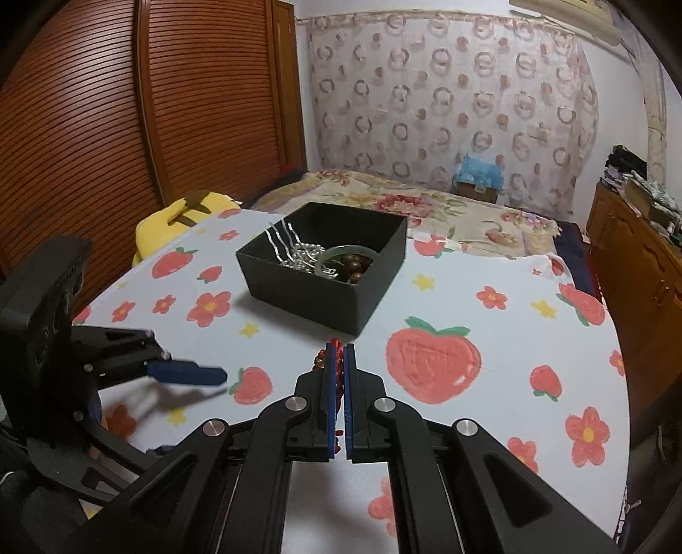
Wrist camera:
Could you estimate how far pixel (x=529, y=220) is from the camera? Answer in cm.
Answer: 98.7 centimeters
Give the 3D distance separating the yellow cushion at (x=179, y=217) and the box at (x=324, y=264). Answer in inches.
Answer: 24.7 inches
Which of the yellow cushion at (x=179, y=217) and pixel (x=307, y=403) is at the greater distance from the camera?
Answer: the yellow cushion at (x=179, y=217)
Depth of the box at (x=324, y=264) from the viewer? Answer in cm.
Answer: 27.0 centimeters
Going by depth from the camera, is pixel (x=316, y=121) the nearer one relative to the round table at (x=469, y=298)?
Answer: no
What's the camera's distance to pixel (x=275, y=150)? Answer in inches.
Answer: 47.8 inches
